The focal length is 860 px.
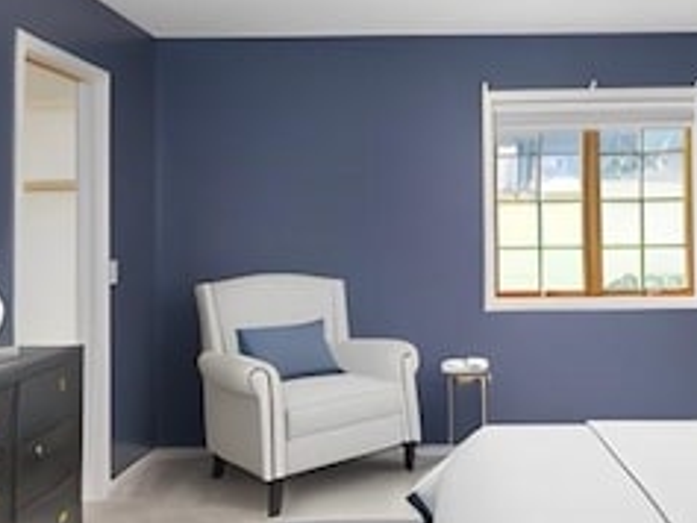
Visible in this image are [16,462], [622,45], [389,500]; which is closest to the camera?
[16,462]

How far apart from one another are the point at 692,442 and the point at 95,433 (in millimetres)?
2850

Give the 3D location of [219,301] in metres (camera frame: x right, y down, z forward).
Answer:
(-0.63, 0.19, 4.52)

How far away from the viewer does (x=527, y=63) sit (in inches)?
193

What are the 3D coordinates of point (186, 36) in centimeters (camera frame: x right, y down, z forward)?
(-91, -132, 508)

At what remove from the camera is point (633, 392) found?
4.89m

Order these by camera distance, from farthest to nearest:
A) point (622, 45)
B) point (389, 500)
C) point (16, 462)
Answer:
point (622, 45) → point (389, 500) → point (16, 462)

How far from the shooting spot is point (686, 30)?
4.75 m

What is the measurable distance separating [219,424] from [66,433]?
130 centimetres

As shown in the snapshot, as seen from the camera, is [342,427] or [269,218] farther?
[269,218]

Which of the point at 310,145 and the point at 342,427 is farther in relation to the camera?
the point at 310,145

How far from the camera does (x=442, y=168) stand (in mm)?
4984

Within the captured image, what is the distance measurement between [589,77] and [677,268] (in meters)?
1.26

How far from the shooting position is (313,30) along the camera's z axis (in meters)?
4.89

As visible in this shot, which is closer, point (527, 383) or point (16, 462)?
point (16, 462)

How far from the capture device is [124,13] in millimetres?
4587

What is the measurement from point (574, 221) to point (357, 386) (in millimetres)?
1743

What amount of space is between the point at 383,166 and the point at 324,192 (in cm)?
38

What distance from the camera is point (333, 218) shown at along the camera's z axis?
5063mm

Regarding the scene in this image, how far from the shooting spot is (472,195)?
496 centimetres

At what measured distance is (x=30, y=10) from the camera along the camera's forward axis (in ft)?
12.1

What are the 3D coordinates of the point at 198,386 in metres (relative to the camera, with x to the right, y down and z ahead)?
(-0.83, 0.70, 5.13)

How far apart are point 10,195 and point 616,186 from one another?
3246 mm
